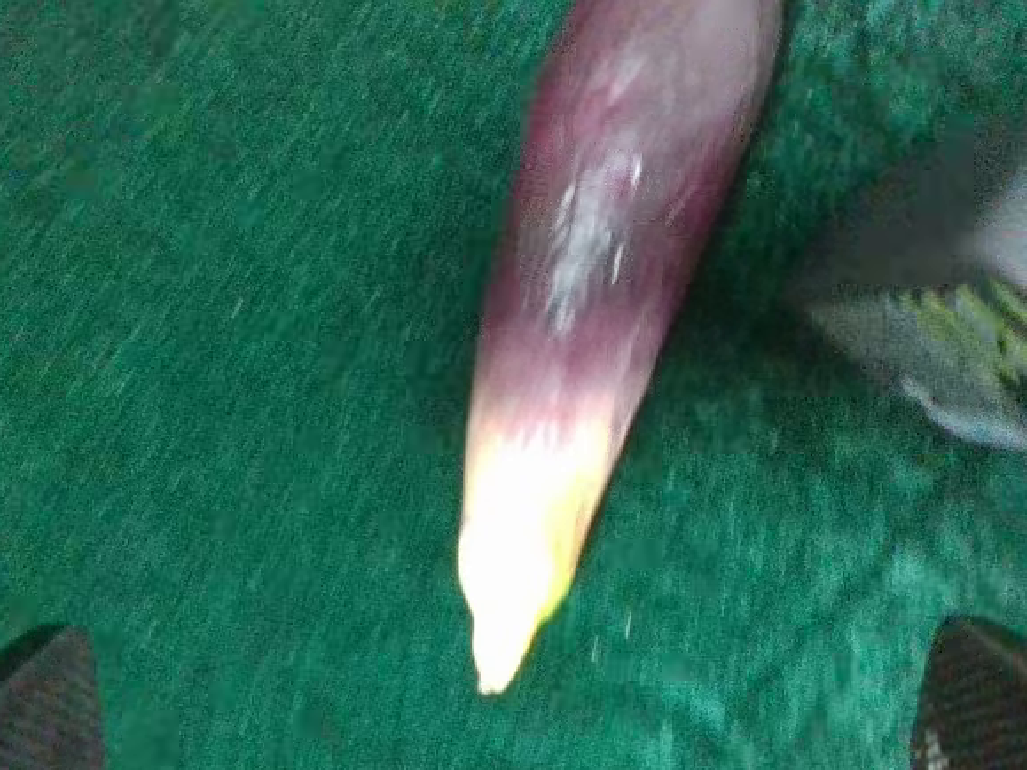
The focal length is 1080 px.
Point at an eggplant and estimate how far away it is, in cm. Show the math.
Location: (596, 302)
Edge pixels: (488, 289), (657, 357)
Size in the image = sqrt((657 - 488)^2 + (357 - 289)^2) = 182 px
Real size: about 4.1 cm
Depth = focal length * real size / size in the image = 1080 * 4.1 / 182 = 24.3 cm
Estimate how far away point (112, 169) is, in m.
0.254
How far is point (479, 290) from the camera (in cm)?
25.9
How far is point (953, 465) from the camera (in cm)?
26.6
